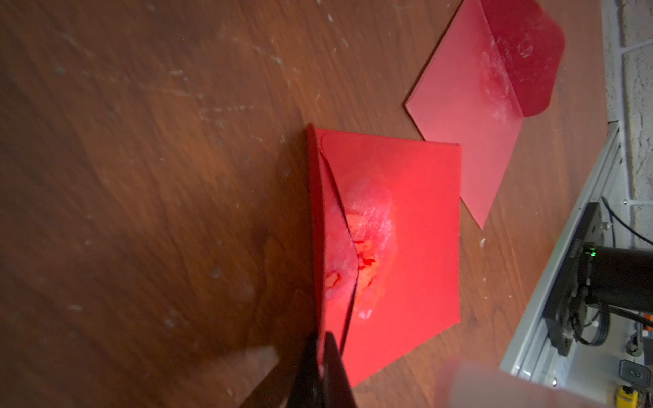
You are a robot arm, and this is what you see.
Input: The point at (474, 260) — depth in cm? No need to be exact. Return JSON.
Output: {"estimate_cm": 17}
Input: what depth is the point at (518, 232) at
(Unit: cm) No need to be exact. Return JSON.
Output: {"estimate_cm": 21}
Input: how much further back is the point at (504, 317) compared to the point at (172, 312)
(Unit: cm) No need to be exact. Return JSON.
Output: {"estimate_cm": 13}
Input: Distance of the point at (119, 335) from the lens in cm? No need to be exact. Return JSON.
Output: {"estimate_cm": 6}
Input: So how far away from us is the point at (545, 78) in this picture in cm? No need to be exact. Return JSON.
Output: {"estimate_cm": 17}
